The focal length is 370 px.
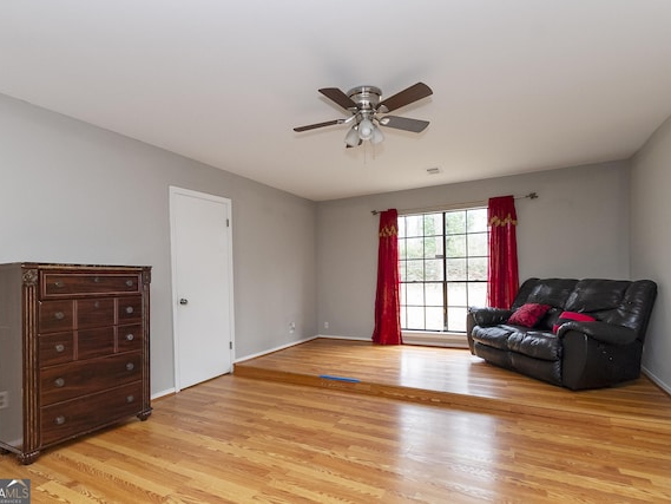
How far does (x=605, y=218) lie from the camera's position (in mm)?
4608

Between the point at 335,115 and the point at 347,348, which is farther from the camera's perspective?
the point at 347,348

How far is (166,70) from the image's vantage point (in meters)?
2.35

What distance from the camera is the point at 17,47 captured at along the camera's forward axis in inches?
82.3

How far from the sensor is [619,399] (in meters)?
3.14

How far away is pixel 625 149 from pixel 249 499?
16.0 ft

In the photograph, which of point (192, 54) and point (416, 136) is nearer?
point (192, 54)

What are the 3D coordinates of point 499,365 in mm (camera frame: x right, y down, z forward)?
(1785, 1233, 4084)

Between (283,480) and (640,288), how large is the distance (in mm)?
3602

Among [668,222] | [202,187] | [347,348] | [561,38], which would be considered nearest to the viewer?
[561,38]

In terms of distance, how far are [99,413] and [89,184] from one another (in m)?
1.82

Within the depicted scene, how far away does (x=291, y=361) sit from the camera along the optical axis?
4.59m

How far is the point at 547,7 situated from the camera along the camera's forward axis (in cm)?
185

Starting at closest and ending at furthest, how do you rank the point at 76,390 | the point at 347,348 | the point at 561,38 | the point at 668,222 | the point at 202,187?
1. the point at 561,38
2. the point at 76,390
3. the point at 668,222
4. the point at 202,187
5. the point at 347,348

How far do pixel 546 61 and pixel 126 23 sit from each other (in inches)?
95.2

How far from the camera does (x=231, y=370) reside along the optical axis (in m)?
4.49

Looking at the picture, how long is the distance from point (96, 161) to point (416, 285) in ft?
14.6

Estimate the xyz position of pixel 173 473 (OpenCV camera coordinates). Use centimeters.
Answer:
(-97, 134, 224)

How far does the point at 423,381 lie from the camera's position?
12.1 feet

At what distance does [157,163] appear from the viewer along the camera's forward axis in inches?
146

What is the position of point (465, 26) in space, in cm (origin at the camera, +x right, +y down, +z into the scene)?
(69, -119, 198)

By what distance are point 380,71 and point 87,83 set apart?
6.37 feet

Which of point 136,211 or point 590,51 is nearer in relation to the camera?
point 590,51
